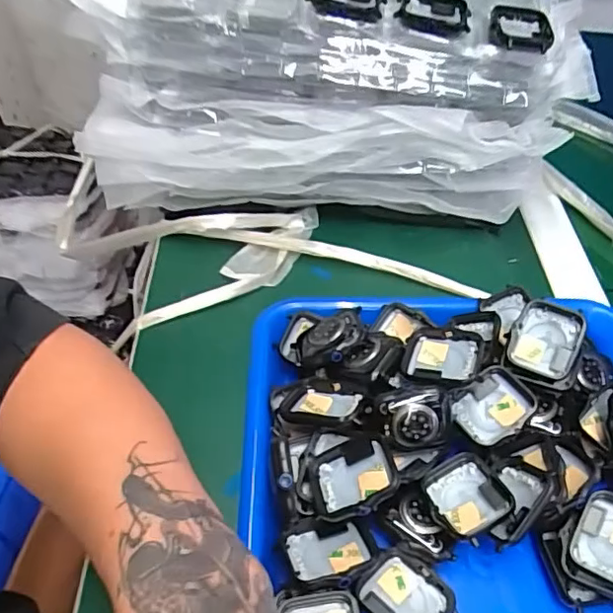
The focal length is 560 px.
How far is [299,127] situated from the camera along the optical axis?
41.9 centimetres

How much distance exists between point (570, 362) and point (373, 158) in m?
0.208

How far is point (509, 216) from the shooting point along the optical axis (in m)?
0.440

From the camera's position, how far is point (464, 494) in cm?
28.3

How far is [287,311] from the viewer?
36.3 cm

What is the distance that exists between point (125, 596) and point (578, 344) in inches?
10.31

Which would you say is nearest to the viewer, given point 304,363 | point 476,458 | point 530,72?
point 476,458

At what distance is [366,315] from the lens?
1.203 ft

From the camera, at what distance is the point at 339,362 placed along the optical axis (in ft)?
1.059

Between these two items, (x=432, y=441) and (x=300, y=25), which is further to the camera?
(x=300, y=25)

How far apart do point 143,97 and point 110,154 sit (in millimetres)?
47

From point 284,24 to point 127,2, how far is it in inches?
4.17

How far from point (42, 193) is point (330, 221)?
2.092 ft

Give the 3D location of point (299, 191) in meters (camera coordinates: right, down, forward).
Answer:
(-0.003, -0.087, 0.446)

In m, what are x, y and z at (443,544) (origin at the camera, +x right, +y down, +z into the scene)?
(0.070, 0.120, 0.267)

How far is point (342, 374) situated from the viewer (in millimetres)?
321

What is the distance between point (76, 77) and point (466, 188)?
133.1 cm

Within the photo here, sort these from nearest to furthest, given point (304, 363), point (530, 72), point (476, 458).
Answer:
1. point (476, 458)
2. point (304, 363)
3. point (530, 72)

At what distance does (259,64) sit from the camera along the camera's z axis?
39.6 centimetres

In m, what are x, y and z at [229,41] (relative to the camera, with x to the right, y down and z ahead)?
(-0.048, -0.173, 0.395)

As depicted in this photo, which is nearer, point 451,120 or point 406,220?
point 451,120

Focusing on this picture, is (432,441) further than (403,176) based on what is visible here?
No

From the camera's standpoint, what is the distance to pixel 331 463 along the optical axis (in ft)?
0.931
